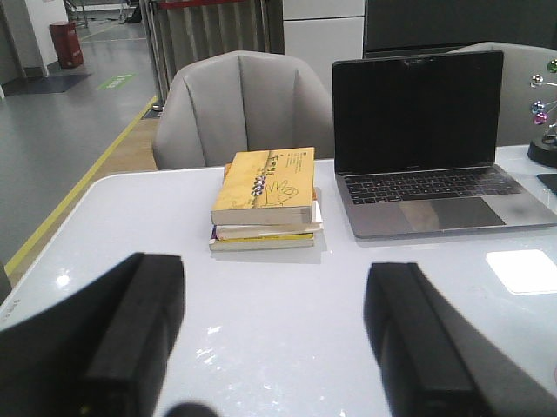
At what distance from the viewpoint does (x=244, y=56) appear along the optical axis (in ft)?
3.75

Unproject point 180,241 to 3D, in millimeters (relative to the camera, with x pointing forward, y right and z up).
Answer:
(657, -152, -81)

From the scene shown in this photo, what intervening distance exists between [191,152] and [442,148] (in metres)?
0.60

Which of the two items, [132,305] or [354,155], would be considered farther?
[354,155]

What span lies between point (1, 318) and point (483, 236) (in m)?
0.65

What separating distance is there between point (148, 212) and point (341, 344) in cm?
42.6

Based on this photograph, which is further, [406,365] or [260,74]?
[260,74]

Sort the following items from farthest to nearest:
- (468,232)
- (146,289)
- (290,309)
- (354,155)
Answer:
(354,155), (468,232), (290,309), (146,289)

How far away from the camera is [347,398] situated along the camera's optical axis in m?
0.41

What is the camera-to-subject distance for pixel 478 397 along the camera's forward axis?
2.62 inches

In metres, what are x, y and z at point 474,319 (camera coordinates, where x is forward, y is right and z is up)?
(0.485, 0.220, -0.147)

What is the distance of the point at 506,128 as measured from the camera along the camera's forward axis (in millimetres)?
1065

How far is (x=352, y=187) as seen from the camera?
76.1 centimetres

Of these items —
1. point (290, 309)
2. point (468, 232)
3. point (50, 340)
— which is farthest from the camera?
point (468, 232)

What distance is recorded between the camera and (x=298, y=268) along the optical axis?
58.3 centimetres

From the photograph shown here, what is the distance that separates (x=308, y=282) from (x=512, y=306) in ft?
0.78

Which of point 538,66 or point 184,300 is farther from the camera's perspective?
point 538,66

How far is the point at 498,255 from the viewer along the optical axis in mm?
580

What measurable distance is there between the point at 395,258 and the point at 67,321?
55.0 centimetres

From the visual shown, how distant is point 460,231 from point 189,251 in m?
0.40

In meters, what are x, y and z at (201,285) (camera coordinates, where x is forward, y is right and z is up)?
(0.565, -0.103, -0.127)

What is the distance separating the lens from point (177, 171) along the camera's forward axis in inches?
34.70

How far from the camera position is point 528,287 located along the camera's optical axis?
1.720ft
